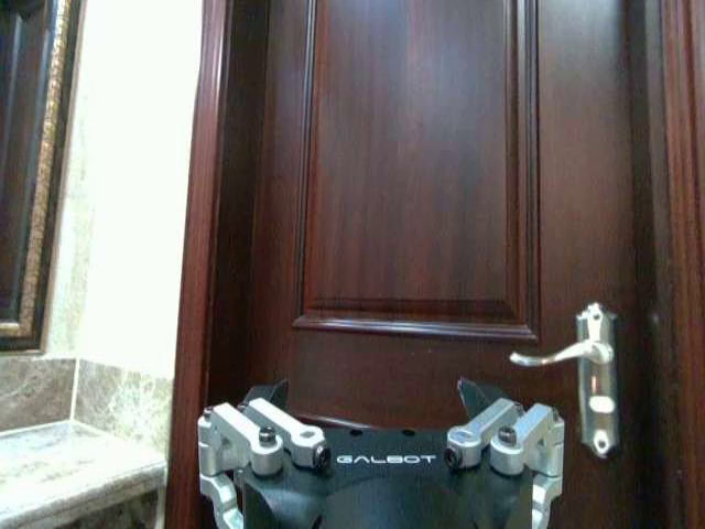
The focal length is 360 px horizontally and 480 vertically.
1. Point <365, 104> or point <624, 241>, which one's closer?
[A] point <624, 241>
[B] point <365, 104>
A
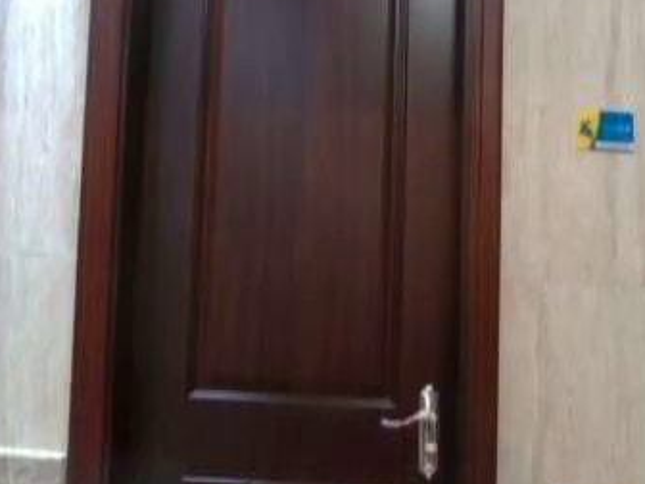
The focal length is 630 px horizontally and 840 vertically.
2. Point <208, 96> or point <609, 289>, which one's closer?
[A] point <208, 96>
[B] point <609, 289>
B
